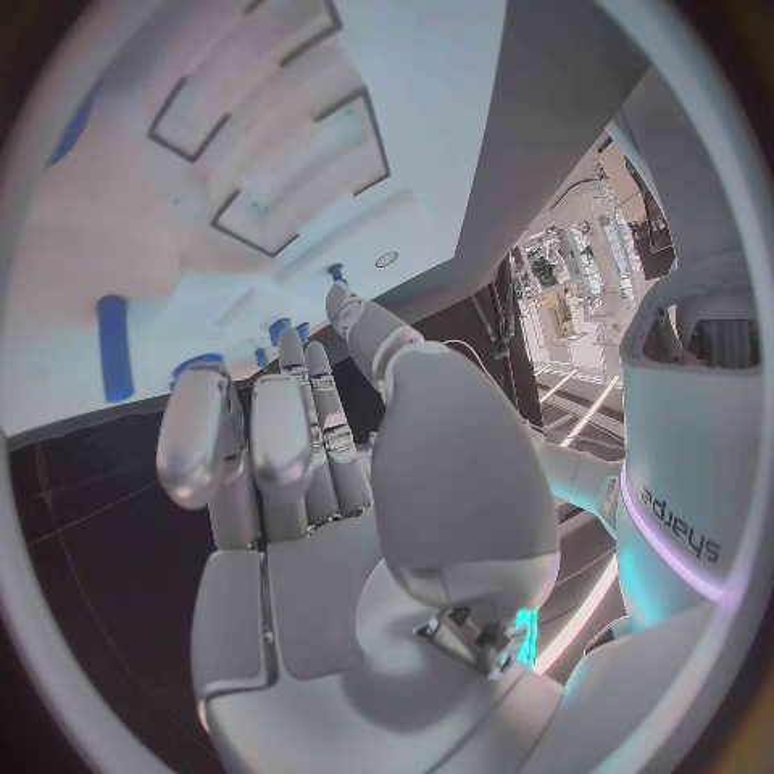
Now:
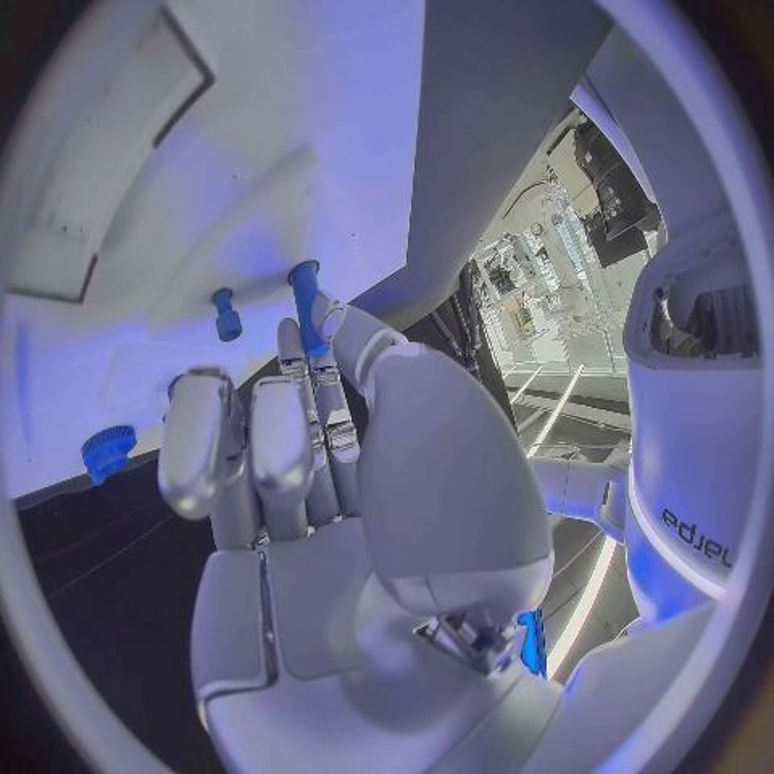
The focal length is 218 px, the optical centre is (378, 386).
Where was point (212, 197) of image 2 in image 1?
[349, 209]
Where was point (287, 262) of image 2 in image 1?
[377, 249]
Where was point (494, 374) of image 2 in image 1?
[525, 368]
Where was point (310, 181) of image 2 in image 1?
[404, 205]
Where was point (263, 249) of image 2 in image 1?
[366, 240]
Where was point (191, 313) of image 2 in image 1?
[307, 274]
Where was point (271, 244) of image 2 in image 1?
[371, 238]
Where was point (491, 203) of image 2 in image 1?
[527, 215]
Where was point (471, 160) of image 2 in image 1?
[511, 188]
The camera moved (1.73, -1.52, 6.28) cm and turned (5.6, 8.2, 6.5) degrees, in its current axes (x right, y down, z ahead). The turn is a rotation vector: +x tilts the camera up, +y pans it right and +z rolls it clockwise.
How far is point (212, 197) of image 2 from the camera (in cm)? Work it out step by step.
Match in image 1: (349, 209)
Lens distortion: too large to triangulate
Depth by eye ≈ 5.3 cm
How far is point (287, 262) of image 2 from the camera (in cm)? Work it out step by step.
Match in image 1: (377, 249)
Lens distortion: too large to triangulate
Depth by eye ≈ 11.3 cm
